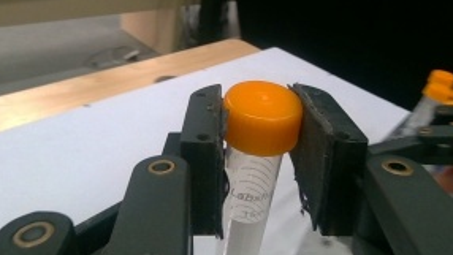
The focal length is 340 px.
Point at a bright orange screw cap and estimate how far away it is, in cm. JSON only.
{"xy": [266, 138], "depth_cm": 8.2}
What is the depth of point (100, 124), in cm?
39.3
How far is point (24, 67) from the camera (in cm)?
176.8
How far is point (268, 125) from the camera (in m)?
0.079
